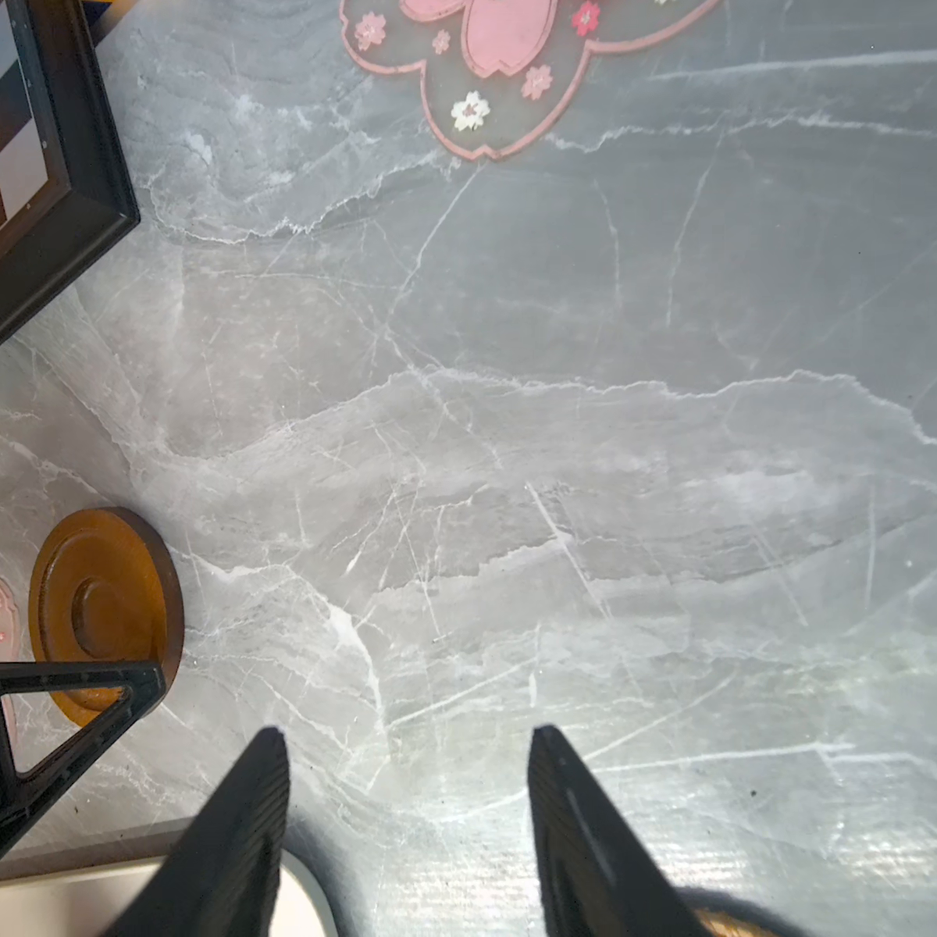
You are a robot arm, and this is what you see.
1. For the wooden coaster @ (105, 587), what's the left/right correction for the gripper? Answer in a sentence.
The arm's lateral step to align the jaws with the wooden coaster @ (105, 587) is 15.8 cm left.
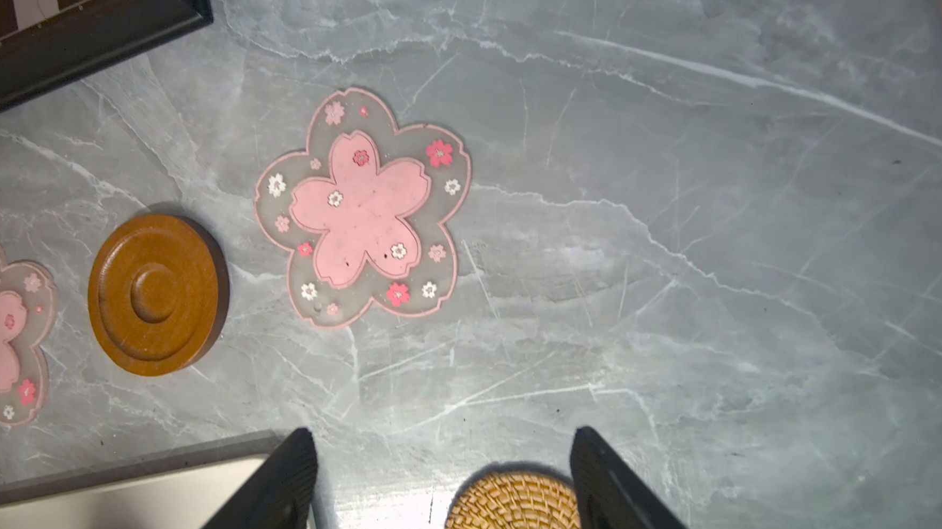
2. For the round woven tan rattan coaster @ (513, 521), what's the left/right correction for the gripper? Answer in a sentence.
The arm's lateral step to align the jaws with the round woven tan rattan coaster @ (513, 521) is 4.5 cm right.
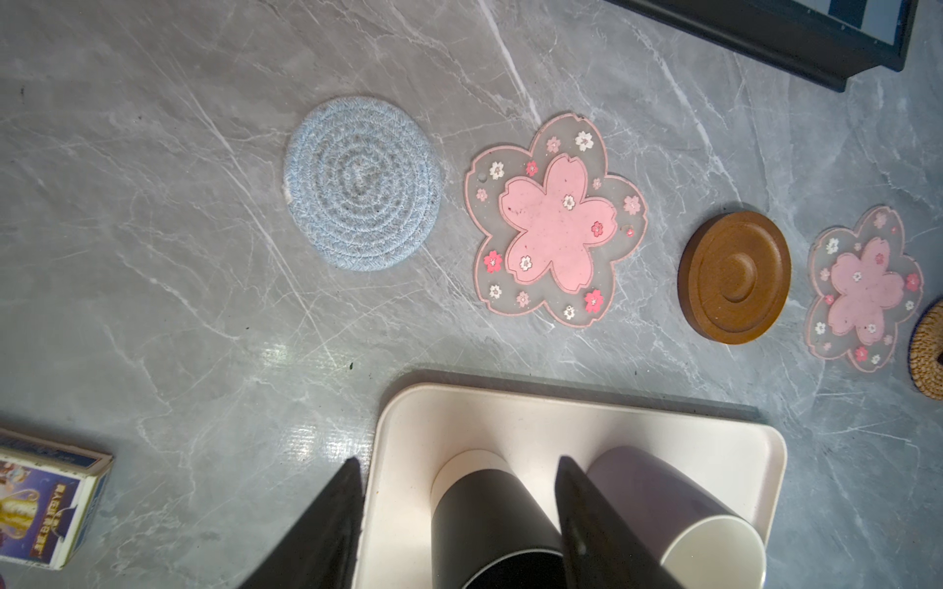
3. For the blue-grey coaster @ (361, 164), what's the left/right correction for the gripper? Answer in a sentence.
The arm's lateral step to align the jaws with the blue-grey coaster is 6.4 cm left.
